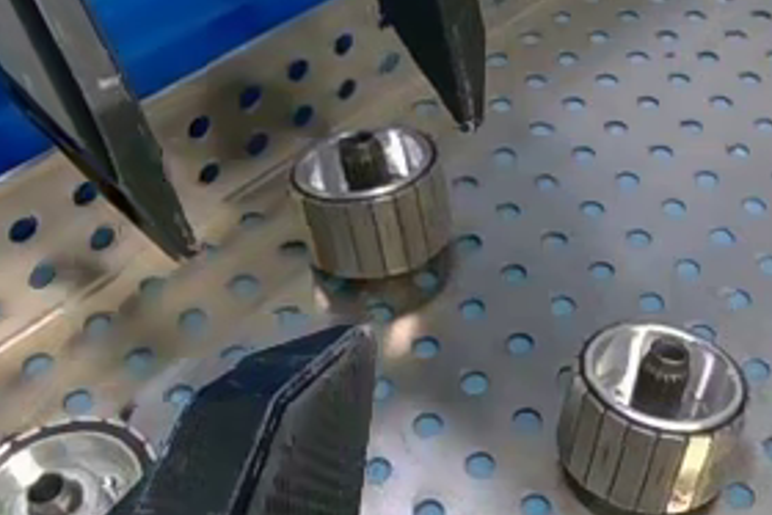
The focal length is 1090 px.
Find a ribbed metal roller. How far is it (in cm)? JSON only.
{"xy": [373, 194], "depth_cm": 24.0}
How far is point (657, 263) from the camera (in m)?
0.266
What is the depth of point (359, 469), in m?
0.101
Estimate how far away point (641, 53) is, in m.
0.319
